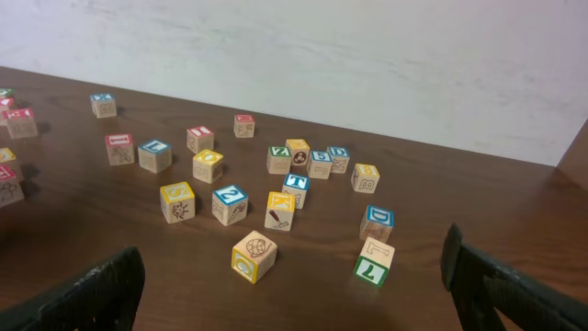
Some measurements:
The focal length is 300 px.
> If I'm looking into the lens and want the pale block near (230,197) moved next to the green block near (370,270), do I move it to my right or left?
left
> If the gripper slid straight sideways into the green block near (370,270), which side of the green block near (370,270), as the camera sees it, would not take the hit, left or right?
right
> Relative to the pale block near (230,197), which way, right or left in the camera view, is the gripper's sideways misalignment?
right
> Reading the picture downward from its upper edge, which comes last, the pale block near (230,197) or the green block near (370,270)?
the green block
